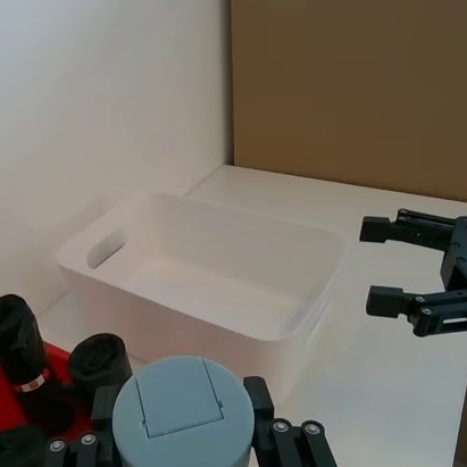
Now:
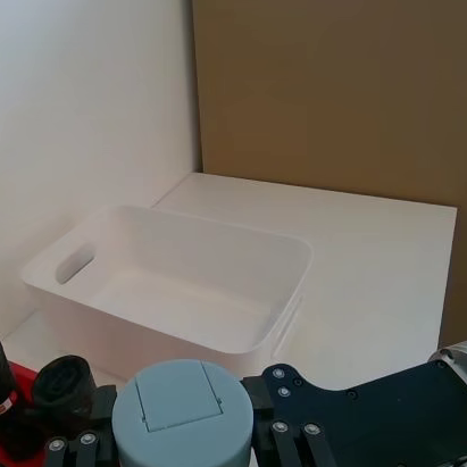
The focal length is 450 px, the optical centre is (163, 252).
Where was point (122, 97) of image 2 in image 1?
[157, 85]
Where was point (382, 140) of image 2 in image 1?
[421, 136]
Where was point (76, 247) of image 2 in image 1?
[108, 232]
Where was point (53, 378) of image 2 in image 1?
[89, 354]
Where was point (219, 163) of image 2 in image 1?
[251, 155]
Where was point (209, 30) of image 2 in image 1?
[247, 20]
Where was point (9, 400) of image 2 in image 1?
[42, 377]
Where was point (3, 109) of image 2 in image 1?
[43, 93]
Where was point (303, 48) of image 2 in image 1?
[344, 40]
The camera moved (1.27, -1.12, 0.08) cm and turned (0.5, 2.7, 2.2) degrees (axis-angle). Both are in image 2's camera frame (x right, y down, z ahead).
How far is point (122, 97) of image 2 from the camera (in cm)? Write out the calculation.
Match in image 1: (157, 85)
Lens distortion: small
Without the rotation = (157, 85) rotated by (-0.5, -2.7, -2.2) degrees = (129, 90)
Shift in x = 129 - 122 = 7 px, too small to triangulate
Depth ~ 71.8 cm
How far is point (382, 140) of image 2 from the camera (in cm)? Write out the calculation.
Match in image 1: (421, 136)
Lens distortion: small
Without the rotation = (421, 136) rotated by (-0.5, -2.7, -2.2) degrees = (389, 134)
Shift in x = 389 - 382 = 7 px, too small to triangulate
Depth ~ 74.6 cm
